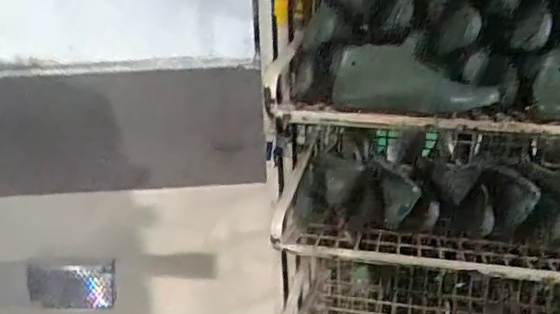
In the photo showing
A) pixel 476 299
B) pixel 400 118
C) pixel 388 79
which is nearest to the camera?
pixel 400 118

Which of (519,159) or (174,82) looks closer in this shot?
(174,82)

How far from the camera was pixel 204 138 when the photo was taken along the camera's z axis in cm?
103.0

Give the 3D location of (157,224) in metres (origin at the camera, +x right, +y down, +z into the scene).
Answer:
(-0.207, 0.115, 0.960)

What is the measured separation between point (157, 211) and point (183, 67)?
0.800ft

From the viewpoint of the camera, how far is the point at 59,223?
930 mm

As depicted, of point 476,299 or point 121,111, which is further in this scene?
point 476,299

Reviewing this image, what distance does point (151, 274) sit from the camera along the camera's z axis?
1005 mm

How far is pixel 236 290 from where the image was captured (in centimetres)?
104.5

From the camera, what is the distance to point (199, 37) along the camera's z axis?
124.7 cm

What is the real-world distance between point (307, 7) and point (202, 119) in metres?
0.275

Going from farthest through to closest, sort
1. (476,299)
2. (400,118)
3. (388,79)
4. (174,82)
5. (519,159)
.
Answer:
(476,299) → (519,159) → (174,82) → (388,79) → (400,118)

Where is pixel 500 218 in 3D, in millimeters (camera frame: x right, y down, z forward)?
(352, 99, 908)

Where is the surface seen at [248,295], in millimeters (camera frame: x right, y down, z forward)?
(-59, 256, 1050)

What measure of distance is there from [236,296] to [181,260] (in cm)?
12.8

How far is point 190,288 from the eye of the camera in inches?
40.59

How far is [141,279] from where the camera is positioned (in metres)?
1.005

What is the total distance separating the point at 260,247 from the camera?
1.008m

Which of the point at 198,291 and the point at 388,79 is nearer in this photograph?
the point at 388,79

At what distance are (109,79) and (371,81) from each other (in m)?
0.402

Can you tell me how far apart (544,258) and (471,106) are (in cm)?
35.4

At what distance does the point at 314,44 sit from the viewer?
861mm

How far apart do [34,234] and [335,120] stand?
537mm
